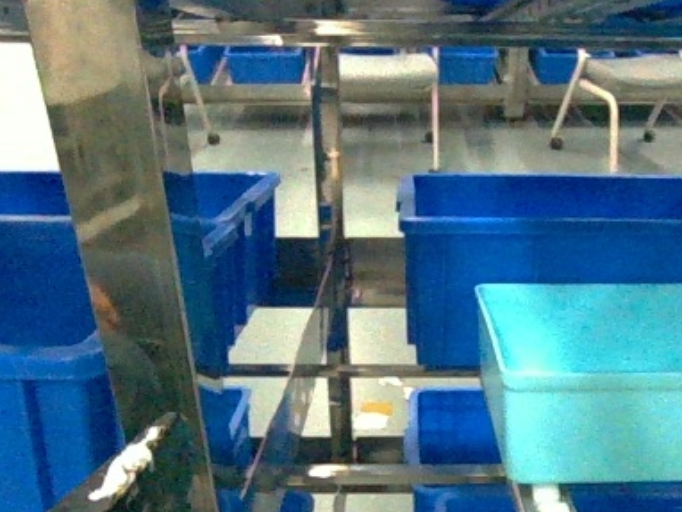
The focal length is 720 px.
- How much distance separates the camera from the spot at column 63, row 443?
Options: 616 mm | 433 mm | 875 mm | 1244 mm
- 433 mm
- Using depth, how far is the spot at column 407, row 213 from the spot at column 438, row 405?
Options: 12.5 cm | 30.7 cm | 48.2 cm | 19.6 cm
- 48.2 cm
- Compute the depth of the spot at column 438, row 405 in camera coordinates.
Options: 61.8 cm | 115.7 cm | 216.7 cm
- 115.7 cm
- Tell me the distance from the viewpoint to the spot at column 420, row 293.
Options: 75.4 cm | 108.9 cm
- 75.4 cm
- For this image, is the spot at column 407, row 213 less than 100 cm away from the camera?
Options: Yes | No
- Yes
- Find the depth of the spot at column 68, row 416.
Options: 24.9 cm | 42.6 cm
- 42.6 cm
